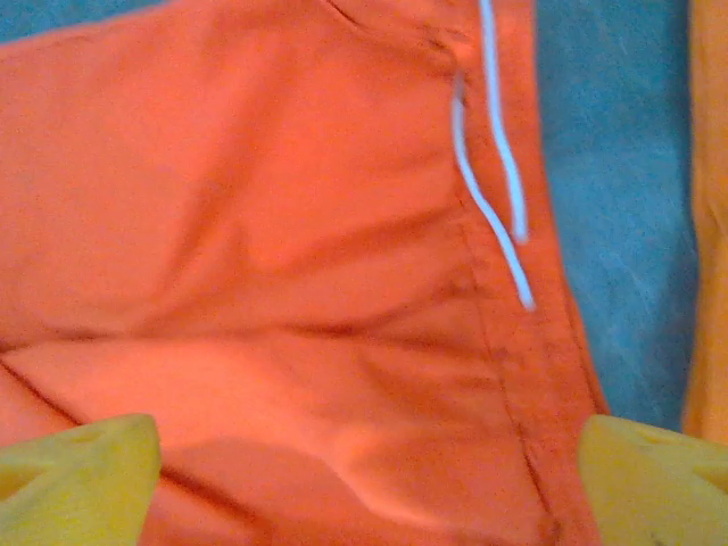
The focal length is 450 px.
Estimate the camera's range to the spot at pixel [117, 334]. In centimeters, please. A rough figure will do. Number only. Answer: 29
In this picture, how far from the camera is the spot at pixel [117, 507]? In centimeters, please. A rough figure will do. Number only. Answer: 8
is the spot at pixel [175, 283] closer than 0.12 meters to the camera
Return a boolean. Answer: false
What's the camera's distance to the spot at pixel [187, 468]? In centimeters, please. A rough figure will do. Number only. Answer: 27
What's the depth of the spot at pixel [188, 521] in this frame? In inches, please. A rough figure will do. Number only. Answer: 11
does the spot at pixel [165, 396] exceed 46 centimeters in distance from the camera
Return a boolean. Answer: false
